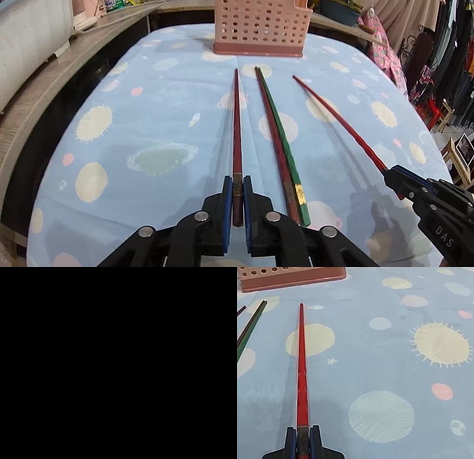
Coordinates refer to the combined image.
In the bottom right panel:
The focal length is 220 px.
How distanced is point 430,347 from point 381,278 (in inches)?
6.97

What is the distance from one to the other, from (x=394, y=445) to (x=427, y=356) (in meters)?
0.099

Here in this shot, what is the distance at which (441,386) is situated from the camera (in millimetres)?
184

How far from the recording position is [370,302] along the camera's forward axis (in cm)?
28.6

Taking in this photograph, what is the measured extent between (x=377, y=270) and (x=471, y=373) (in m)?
0.258

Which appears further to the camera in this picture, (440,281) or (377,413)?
(440,281)

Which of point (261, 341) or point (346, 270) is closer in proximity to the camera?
point (261, 341)

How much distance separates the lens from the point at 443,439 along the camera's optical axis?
5.82 inches

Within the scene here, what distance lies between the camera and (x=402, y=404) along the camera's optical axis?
0.564 ft

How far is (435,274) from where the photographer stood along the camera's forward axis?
36.7 centimetres

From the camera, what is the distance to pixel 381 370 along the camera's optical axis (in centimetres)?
19.9

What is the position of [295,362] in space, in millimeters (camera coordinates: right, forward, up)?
(-57, 210, 1)

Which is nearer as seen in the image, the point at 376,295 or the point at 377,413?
the point at 377,413

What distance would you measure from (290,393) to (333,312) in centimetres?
13.0

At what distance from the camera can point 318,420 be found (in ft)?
0.534

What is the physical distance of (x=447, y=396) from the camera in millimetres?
176

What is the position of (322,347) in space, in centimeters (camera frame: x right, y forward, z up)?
(-3.3, 22.3, 1.5)
